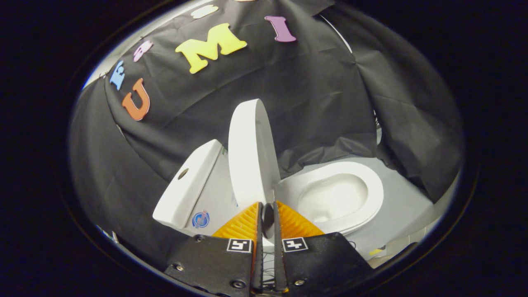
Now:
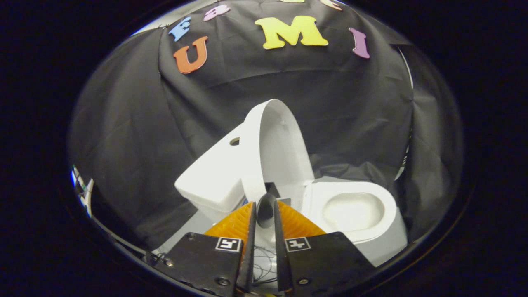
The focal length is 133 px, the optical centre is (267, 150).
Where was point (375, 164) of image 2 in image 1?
[348, 136]
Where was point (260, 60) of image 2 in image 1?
[194, 85]
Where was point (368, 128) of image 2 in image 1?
[326, 107]
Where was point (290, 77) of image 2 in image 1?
[226, 91]
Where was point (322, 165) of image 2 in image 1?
[298, 157]
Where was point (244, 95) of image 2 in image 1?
[195, 123]
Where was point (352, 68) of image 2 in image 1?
[282, 56]
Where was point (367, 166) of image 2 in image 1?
[341, 141]
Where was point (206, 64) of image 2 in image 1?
[152, 105]
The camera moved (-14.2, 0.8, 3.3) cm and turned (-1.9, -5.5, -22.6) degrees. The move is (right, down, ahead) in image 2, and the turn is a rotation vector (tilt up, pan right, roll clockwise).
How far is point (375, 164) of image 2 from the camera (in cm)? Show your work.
Match in image 1: (348, 136)
Lens distortion: too large to triangulate
Depth ≈ 90.1 cm
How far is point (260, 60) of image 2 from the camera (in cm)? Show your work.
Match in image 1: (194, 85)
Lens distortion: too large to triangulate
Depth ≈ 61.2 cm
